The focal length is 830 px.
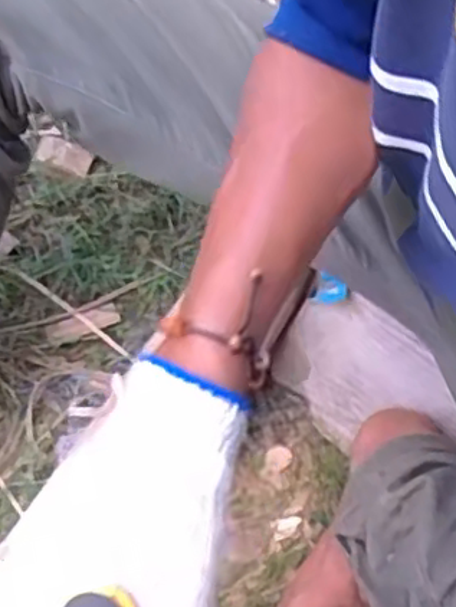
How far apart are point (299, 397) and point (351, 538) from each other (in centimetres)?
16.2

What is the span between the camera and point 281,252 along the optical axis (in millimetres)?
364

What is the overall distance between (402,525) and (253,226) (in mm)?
322

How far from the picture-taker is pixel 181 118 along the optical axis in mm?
538

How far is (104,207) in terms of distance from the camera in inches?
31.66

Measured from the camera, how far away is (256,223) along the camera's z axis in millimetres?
366

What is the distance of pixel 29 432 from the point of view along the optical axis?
73.4 cm

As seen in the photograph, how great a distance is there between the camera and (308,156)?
372 millimetres

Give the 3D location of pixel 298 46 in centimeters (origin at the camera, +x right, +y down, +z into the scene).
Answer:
(3.4, -12.3, 38.7)

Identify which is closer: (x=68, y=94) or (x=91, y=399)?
(x=68, y=94)

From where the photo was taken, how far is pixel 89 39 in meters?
0.53

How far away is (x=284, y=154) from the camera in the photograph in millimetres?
373

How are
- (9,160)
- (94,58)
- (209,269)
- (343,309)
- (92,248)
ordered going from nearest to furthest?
(209,269) < (94,58) < (9,160) < (343,309) < (92,248)

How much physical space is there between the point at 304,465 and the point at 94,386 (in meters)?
0.20

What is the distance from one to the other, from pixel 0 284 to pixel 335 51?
48.8 centimetres

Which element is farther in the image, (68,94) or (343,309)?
(343,309)

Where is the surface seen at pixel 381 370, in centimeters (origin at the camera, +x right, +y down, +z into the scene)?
(13.1, 5.5, 72.3)

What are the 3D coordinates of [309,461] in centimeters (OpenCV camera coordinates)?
(7.1, 13.5, 74.9)

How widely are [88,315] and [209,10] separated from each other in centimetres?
32.4

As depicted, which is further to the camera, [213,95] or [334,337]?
[334,337]

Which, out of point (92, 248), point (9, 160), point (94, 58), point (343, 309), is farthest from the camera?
point (92, 248)

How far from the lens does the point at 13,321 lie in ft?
2.51

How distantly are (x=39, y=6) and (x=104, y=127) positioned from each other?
90 mm
